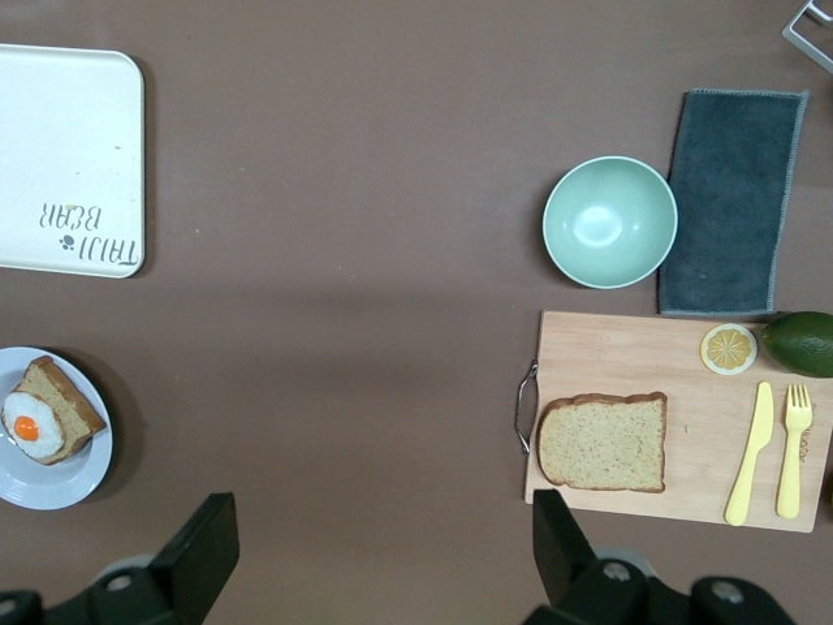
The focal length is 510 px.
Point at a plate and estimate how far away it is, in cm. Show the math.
Pixel: (70, 103)
Opposite edges: (72, 48), (72, 272)
Size in pixels = 272 − 48 = 224 px
True size ≈ 26.8 cm
Distance = focal length × true size / size in pixels = 510 × 26.8 / 224 = 61.0 cm
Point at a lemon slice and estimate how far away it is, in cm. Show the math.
Pixel: (726, 348)
Opposite edges: (700, 348), (756, 348)
Size in pixels = 756 − 700 = 56 px
True size ≈ 5.9 cm
Distance = focal length × true size / size in pixels = 510 × 5.9 / 56 = 53.7 cm
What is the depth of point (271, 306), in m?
0.62
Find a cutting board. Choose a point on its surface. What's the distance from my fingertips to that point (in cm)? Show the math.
Where the fingertips would meet: at (386, 498), depth ≈ 16.4 cm
Cutting board: at (608, 354), depth ≈ 57.1 cm
Forward = object depth − fingertip depth = 57.1 − 16.4 = 40.7 cm
Right of the fingertips ≈ 22.6 cm
Down from the fingertips ≈ -1.4 cm
Distance = √(forward² + right² + down²) = √(40.7² + 22.6² + (-1.4)²) = 46.6 cm
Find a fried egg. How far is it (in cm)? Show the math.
Pixel: (30, 422)
Opposite edges: (12, 392), (51, 454)
Size in pixels = √((51 − 12)² + (454 − 392)²) = 73 px
True size ≈ 9.1 cm
Distance = focal length × true size / size in pixels = 510 × 9.1 / 73 = 63.6 cm
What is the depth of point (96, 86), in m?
0.60
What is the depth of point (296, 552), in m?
0.67
